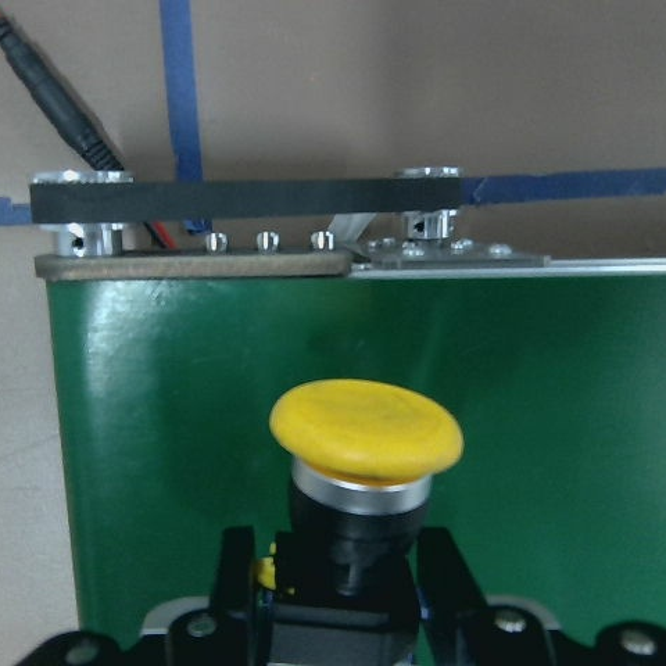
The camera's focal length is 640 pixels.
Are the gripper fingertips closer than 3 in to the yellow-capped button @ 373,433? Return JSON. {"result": true}
